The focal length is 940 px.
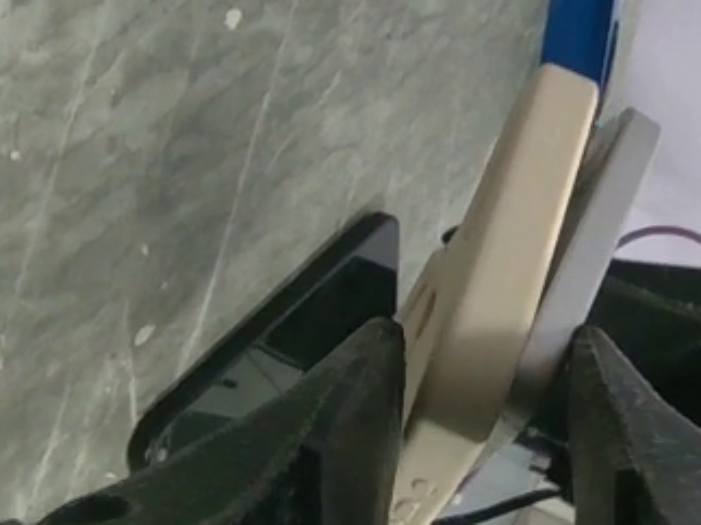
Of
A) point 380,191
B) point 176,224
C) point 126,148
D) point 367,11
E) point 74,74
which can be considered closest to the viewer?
point 74,74

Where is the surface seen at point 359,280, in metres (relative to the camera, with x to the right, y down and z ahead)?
(0.005, 0.007, 0.386)

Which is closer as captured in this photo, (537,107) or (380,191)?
(537,107)

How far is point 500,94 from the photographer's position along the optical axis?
0.475 m

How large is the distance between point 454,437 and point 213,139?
159 mm

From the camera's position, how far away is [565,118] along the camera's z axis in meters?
0.155

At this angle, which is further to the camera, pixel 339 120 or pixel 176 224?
pixel 339 120

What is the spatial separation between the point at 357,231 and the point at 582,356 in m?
0.243

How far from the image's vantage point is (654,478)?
0.085 m

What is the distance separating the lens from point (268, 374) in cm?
11.9

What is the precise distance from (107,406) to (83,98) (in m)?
0.097

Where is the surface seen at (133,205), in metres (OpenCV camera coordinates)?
(-0.056, -0.016, 0.263)

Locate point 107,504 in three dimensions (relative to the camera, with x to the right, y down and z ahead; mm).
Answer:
(-19, 20, 82)

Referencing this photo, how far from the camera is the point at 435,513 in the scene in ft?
0.549

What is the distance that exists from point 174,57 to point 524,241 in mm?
138

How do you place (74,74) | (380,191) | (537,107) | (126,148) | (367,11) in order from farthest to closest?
(380,191), (367,11), (126,148), (74,74), (537,107)

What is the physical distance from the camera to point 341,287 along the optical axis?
376 mm

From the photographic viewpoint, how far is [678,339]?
230mm

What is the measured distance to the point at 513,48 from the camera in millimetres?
467

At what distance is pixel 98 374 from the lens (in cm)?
27.9

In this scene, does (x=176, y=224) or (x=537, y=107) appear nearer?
(x=537, y=107)

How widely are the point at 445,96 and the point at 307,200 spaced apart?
0.104m

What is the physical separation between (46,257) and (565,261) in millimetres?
141
